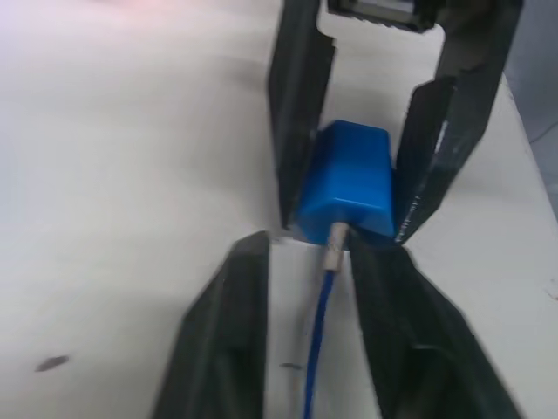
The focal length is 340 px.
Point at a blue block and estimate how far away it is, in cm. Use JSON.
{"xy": [347, 187], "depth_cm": 9.2}
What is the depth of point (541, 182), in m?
0.141
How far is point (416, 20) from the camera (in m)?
0.109
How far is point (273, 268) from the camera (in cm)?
10.6
